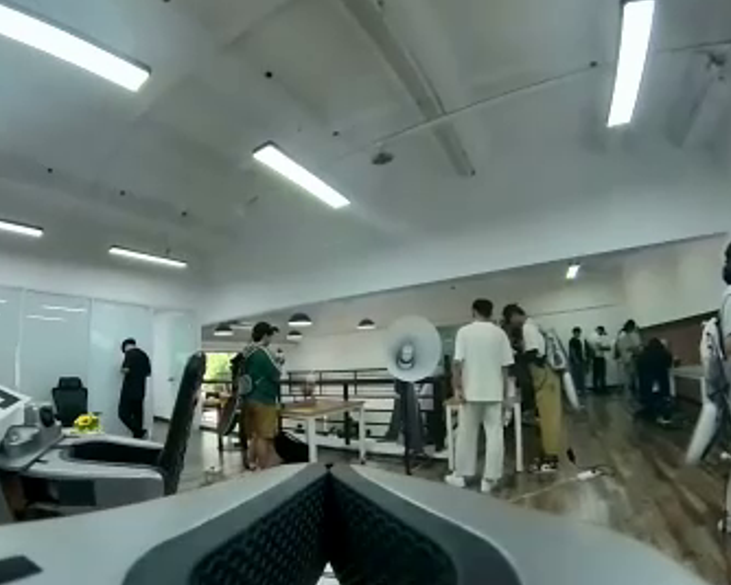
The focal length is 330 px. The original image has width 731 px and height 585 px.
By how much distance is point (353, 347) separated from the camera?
6.084 metres

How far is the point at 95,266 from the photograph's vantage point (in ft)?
14.704

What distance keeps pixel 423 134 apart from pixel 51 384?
6.061m

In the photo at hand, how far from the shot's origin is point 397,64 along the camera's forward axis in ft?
7.635

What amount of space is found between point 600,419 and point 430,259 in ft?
11.647

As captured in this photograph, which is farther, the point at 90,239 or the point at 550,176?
the point at 90,239

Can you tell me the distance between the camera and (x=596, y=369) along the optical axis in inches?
228.00

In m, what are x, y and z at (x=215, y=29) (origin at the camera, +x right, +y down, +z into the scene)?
(-1.075, -2.003, 1.987)

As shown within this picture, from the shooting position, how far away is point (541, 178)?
3484 mm

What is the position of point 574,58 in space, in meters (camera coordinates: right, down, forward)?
(1.733, -1.901, 2.202)

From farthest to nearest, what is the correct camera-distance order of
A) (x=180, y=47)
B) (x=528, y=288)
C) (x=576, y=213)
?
1. (x=528, y=288)
2. (x=576, y=213)
3. (x=180, y=47)

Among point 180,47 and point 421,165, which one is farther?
point 421,165

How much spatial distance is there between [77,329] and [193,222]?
2.593m

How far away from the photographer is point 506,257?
11.893ft

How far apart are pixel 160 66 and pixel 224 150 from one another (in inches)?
50.74

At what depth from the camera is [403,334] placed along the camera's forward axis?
788 mm

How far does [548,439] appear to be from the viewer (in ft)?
10.043

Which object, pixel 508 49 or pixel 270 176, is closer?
pixel 508 49

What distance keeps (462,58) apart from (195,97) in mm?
2368

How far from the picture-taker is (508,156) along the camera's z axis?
364.3 centimetres

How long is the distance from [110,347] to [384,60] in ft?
18.308

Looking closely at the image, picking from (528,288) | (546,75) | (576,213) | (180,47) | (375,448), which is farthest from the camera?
(528,288)

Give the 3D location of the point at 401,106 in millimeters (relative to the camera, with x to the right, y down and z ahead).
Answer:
(375, -1811, 3028)
